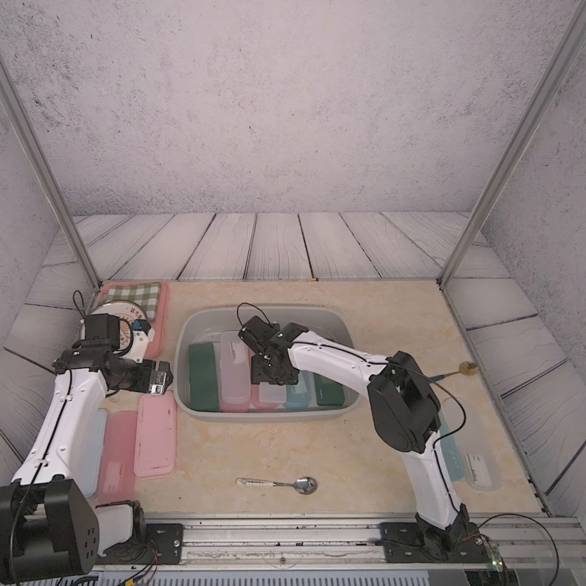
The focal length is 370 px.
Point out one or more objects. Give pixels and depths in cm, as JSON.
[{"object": "grey plastic storage box", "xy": [208, 374], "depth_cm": 96.5}, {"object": "rose pink pencil case", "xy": [117, 474], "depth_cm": 82.4}, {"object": "metal spoon", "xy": [307, 485], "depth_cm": 79.6}, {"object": "green checkered cloth", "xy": [145, 294], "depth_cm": 118.5}, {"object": "pink plastic tray", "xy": [158, 326], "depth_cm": 111.0}, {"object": "round patterned ceramic plate", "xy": [126, 312], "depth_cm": 112.1}]
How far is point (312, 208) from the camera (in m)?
1.07
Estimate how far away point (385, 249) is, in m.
1.19
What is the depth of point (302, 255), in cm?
119.3
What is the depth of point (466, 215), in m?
1.08
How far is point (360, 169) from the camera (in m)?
0.98
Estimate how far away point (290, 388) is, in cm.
95.8
